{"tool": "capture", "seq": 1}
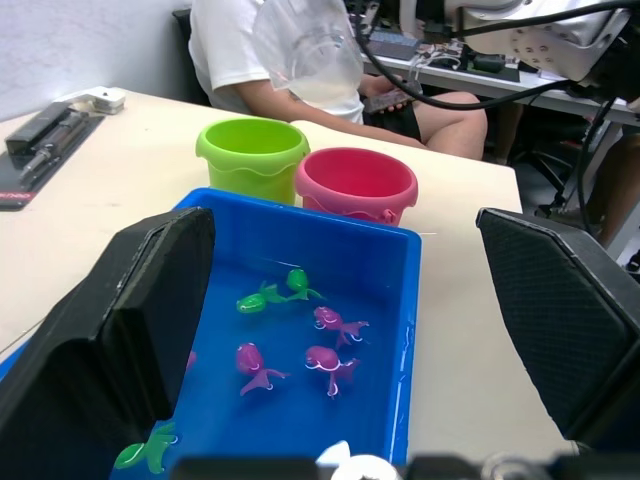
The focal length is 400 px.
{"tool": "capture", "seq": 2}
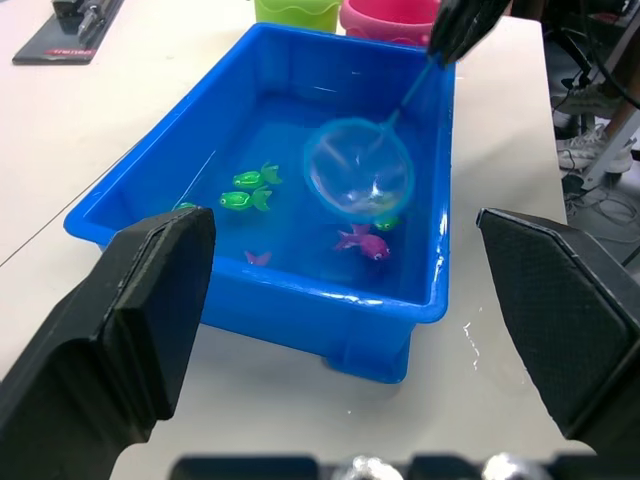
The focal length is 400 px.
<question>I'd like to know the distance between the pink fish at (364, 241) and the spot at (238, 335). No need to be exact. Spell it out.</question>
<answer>Ten centimetres</answer>
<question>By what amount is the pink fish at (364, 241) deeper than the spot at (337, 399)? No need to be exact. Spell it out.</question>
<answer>Four centimetres</answer>
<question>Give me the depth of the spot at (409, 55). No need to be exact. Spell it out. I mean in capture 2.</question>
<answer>Thirty-three centimetres</answer>
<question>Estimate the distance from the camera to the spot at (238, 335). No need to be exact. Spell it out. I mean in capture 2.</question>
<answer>Twenty-three centimetres</answer>
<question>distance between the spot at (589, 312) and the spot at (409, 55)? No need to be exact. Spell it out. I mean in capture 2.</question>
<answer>Thirty-one centimetres</answer>
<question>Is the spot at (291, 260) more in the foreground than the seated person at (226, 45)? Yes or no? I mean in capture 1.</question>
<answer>Yes</answer>
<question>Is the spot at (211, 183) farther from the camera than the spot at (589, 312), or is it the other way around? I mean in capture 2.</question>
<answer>The spot at (211, 183)</answer>
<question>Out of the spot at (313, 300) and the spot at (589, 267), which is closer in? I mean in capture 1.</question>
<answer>The spot at (589, 267)</answer>
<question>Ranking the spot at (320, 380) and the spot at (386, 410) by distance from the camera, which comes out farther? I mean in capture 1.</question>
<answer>The spot at (320, 380)</answer>
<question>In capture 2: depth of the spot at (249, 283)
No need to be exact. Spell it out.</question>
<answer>Eighteen centimetres</answer>
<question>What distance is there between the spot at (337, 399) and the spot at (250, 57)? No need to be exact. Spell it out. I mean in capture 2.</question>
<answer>Twenty-eight centimetres</answer>
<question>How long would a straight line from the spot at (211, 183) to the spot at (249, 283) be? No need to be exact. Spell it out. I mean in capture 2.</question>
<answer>Fourteen centimetres</answer>
